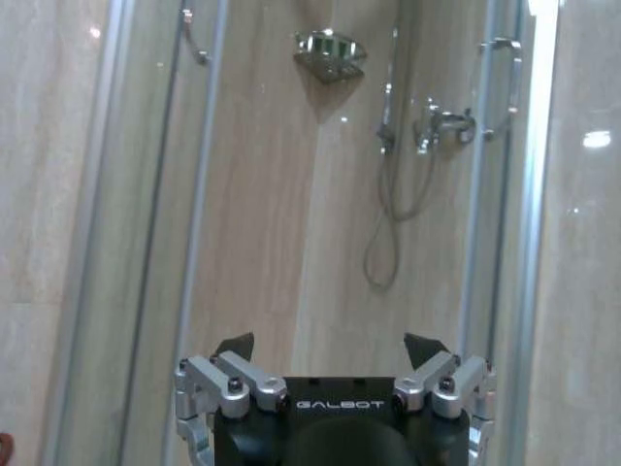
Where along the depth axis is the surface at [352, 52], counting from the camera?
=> 134.8 cm.
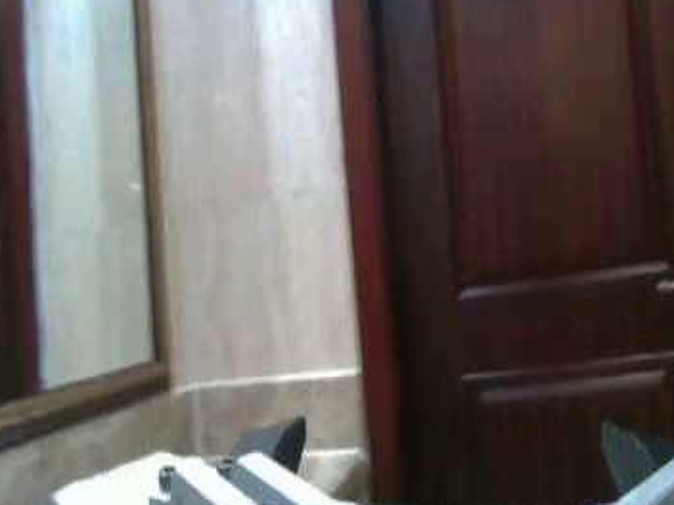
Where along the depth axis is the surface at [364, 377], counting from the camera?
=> 126.2 cm.
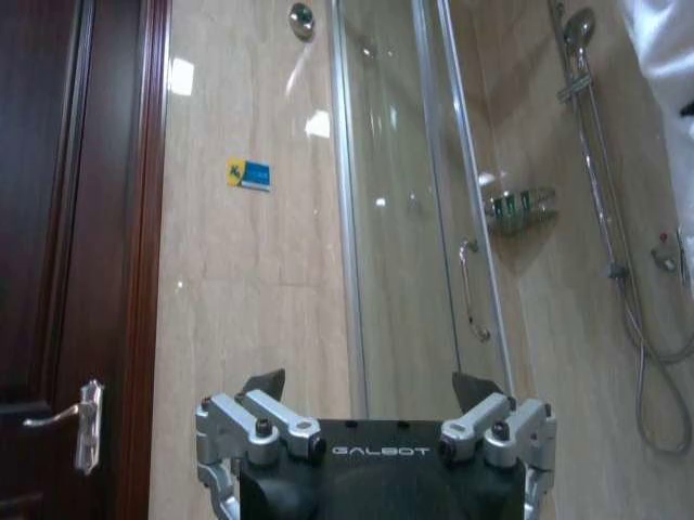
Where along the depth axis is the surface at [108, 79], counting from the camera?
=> 96.4 cm.
